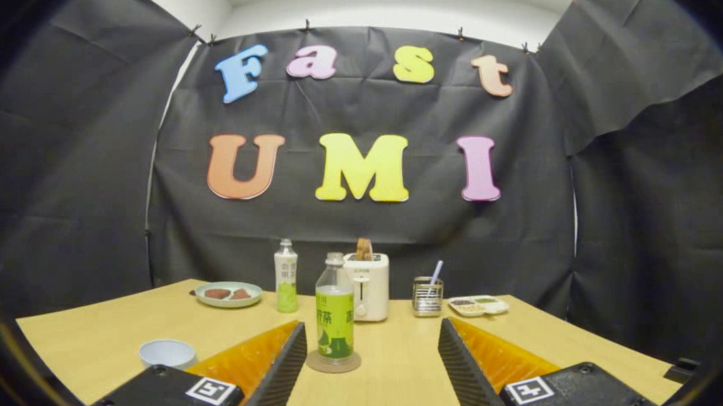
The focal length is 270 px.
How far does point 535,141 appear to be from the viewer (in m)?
0.914

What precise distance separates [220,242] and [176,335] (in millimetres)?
589

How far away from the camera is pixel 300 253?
0.896 metres

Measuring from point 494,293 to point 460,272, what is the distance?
0.170 meters

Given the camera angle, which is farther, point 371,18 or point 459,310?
point 371,18

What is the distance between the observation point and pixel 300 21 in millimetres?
1099

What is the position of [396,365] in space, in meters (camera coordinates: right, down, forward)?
(0.052, 0.294, 0.352)

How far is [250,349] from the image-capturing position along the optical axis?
0.327ft

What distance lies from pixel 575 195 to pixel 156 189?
1.762m

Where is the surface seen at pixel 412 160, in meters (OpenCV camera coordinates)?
(0.180, -0.176, 0.949)

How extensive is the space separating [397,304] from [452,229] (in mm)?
347

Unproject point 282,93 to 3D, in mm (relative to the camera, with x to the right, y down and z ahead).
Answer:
(-330, -520, 1007)

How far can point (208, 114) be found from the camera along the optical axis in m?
1.001

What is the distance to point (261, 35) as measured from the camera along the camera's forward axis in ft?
3.499

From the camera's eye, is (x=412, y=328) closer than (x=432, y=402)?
No

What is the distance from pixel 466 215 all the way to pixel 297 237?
0.594 meters

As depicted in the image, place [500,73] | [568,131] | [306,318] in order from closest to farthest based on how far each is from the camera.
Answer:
[306,318] < [568,131] < [500,73]

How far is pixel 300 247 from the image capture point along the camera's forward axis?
2.953 feet

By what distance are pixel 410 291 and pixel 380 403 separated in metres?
0.650

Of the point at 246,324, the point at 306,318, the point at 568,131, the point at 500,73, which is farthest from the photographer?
the point at 500,73

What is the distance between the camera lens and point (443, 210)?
904mm

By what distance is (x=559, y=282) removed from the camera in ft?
2.664
